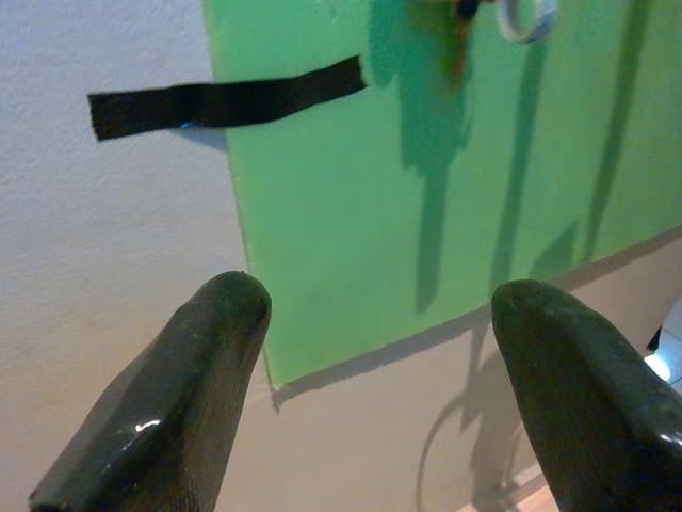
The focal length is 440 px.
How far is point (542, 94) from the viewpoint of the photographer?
24.4cm

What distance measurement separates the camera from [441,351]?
34.5cm

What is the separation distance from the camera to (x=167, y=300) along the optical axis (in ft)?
0.692

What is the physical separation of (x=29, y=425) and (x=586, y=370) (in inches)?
9.88

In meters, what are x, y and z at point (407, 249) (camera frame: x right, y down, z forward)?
(0.037, -0.004, 0.257)

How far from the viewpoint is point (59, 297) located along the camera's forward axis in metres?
0.187

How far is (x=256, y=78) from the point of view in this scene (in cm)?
17.2

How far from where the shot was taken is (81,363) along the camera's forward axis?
0.209 meters

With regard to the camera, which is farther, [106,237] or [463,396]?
[463,396]

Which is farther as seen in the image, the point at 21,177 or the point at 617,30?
the point at 617,30

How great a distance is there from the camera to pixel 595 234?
351 millimetres

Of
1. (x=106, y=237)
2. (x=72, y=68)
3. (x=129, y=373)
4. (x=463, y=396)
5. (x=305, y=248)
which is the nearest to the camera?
(x=129, y=373)

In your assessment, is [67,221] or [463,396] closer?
[67,221]

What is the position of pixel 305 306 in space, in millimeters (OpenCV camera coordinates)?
(-22, 29, 244)

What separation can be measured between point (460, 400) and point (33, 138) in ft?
1.272

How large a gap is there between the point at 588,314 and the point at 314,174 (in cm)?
14.8

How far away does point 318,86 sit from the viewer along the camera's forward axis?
0.603ft

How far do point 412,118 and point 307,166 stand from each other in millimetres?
58

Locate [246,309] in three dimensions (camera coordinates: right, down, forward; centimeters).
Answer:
(-2.0, 1.1, 8.8)

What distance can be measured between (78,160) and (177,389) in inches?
5.44

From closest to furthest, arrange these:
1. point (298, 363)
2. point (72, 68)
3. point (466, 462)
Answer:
point (72, 68)
point (298, 363)
point (466, 462)

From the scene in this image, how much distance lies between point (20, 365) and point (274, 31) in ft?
0.601

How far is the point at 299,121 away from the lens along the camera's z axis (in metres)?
0.187
